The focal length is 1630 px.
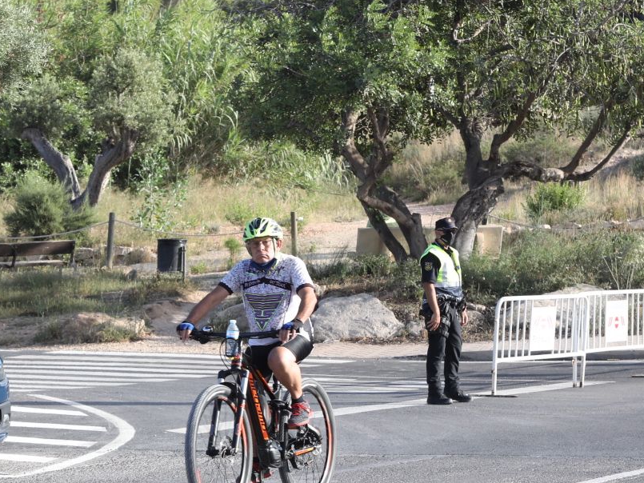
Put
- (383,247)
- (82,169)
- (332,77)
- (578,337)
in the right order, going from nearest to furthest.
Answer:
(578,337) → (332,77) → (383,247) → (82,169)

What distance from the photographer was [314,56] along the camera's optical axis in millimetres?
26020

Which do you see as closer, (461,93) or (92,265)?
(461,93)

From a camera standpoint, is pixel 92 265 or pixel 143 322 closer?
pixel 143 322

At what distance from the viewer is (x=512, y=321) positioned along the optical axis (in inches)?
751

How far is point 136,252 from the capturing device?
3580cm

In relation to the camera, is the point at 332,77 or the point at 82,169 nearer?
the point at 332,77

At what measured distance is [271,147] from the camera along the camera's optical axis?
119ft

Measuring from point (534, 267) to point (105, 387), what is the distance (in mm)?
10430

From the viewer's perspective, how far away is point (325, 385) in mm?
18931

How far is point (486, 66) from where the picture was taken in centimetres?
2697

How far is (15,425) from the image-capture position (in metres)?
14.9

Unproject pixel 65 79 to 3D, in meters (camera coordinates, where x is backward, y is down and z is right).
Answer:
(-45.15, -4.55, -7.18)

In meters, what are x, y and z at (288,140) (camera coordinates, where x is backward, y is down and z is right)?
(-27.56, -1.71, -0.57)

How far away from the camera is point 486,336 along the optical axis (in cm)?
2489

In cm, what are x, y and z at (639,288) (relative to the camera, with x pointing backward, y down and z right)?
(-2425, 69, 460)

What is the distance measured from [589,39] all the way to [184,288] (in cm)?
828

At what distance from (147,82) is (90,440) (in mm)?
31504

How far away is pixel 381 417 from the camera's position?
1562cm

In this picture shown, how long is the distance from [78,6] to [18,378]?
31.8m

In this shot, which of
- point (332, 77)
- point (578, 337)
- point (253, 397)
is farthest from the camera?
point (332, 77)

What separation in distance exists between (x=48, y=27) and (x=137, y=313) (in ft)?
72.8

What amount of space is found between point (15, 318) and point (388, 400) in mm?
11817
